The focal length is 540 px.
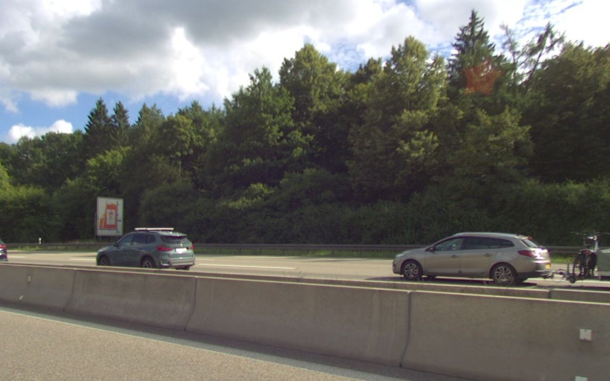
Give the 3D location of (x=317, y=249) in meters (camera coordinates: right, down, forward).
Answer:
(0.74, 3.69, 34.69)

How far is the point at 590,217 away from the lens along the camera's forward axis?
3118 cm

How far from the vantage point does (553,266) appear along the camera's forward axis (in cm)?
1502

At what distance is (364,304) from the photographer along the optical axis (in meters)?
6.42

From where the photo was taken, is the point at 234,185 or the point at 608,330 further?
the point at 234,185

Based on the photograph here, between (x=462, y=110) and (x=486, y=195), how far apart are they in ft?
32.4

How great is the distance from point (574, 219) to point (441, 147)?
441 inches

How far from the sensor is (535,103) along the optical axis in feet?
156

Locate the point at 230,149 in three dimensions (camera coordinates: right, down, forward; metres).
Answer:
(-7.56, -3.97, 54.14)

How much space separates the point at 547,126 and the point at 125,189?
51.0 metres

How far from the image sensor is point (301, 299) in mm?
6932

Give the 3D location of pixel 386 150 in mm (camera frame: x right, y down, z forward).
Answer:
(5906, -2838, 40854)

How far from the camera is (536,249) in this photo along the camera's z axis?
15.3m

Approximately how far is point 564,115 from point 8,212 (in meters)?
65.2

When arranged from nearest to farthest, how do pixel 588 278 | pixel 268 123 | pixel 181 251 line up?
pixel 588 278 < pixel 181 251 < pixel 268 123

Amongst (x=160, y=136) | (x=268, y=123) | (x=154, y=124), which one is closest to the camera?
(x=268, y=123)

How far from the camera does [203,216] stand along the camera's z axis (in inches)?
1926

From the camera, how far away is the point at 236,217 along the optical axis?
45.7m

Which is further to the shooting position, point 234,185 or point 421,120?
point 234,185

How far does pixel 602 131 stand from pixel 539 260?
1297 inches

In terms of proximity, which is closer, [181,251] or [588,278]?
[588,278]

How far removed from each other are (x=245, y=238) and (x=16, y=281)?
3370 centimetres

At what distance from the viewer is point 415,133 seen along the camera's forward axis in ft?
131
